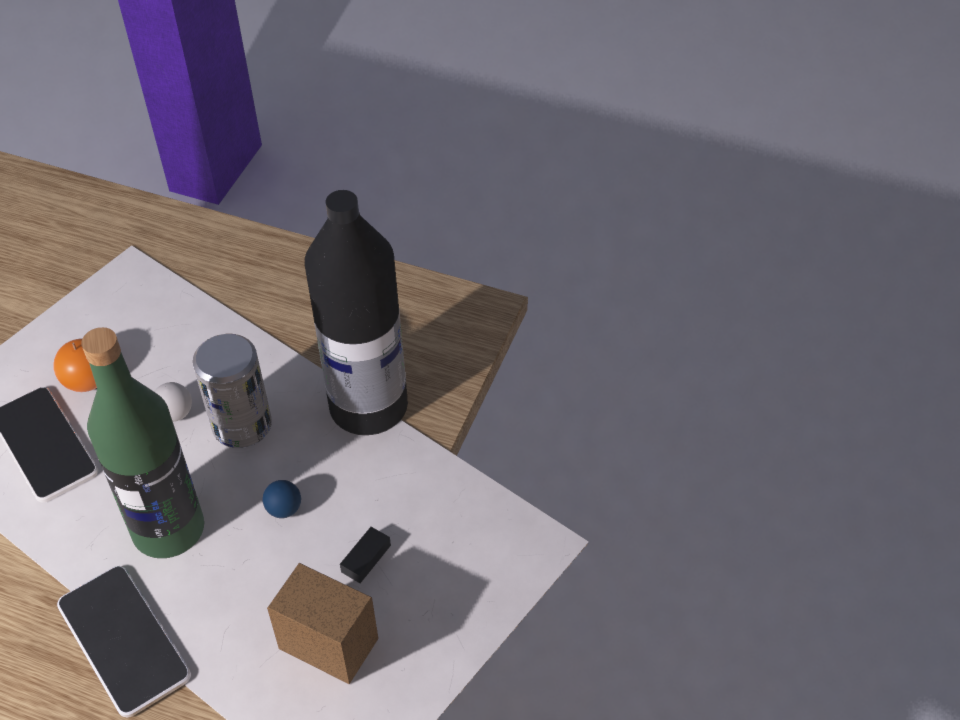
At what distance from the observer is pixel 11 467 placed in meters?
1.432

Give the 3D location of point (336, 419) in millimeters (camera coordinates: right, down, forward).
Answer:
(-157, 65, 1454)

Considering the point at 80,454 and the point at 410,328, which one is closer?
the point at 80,454

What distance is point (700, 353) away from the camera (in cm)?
249.5

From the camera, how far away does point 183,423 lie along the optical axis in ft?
4.811

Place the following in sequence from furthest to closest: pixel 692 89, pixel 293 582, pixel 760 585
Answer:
pixel 692 89 > pixel 760 585 > pixel 293 582

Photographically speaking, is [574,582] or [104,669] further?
[574,582]

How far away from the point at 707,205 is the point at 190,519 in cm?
167.0

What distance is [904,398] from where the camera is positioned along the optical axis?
7.943 feet

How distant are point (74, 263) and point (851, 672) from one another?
51.92 inches

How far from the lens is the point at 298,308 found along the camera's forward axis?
157.5 centimetres

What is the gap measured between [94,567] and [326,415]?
0.293 meters

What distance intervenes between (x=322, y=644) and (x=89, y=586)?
26.9cm

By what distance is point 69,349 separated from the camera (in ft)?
4.804

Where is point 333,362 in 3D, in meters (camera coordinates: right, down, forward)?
(-0.151, 0.003, 1.366)

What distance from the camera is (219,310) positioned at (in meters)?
1.571

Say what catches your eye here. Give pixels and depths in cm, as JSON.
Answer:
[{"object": "bottle", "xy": [357, 319], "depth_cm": 130.4}, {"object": "ball", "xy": [175, 399], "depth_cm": 143.8}]

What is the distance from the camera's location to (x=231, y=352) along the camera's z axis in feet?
4.498
